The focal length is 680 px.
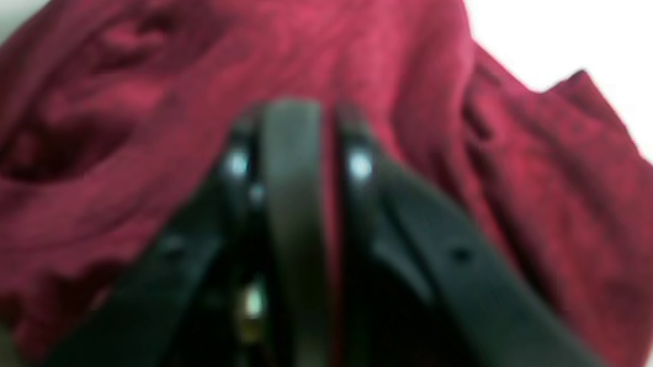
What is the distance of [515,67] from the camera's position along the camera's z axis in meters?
0.209

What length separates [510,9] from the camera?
0.717ft

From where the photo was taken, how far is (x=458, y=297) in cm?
7.5

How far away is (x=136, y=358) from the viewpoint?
6.7 cm

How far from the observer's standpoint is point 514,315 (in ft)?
0.235

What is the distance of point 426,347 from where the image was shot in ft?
0.259

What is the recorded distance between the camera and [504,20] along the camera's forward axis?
0.714ft
